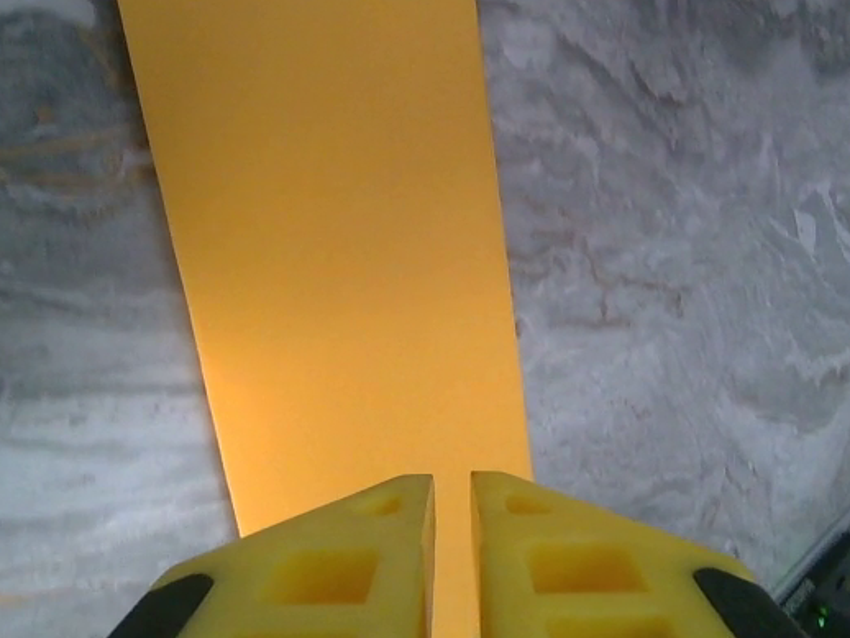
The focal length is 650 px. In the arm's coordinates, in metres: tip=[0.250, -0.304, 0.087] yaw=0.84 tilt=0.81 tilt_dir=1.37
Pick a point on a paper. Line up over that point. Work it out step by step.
Paper: at (335, 232)
Where the gripper would land: (240, 403)
Offset right in the picture ≈ 0.024 m
Offset up in the picture ≈ 0.039 m
Picture right, in the arm's axes = (cos(yaw), sin(yaw)) = (cos(0.84), sin(0.84)) = (0.667, 0.745)
Picture up, in the arm's axes = (-sin(yaw), cos(yaw)) = (-0.745, 0.667)
Move = offset right × picture right + offset up × picture up = 0.024 × (0.667, 0.745) + 0.039 × (-0.745, 0.667) = (-0.013, 0.044) m
Goal = tip + move = (0.250, -0.304) + (-0.013, 0.044) = (0.237, -0.260) m
Length of the move = √((-0.013)² + 0.044²) = 0.046 m
Lined up before the move (within 0.02 m)? 0.046 ≥ 0.02, so no
